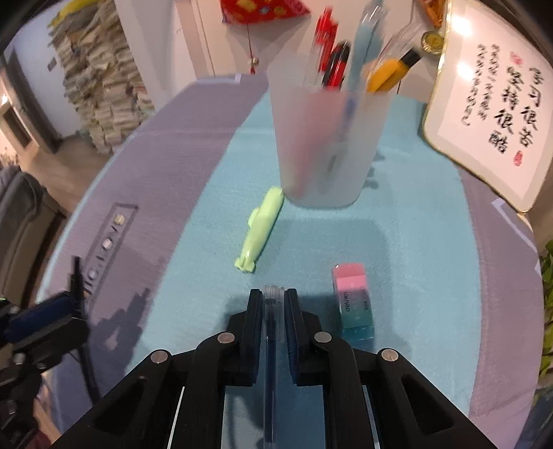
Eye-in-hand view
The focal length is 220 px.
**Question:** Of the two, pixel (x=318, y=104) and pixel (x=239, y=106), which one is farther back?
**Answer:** That's pixel (x=239, y=106).

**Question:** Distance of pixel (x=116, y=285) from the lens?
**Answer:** Approximately 138 mm.

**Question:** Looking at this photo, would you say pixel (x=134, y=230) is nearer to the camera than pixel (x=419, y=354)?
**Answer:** no

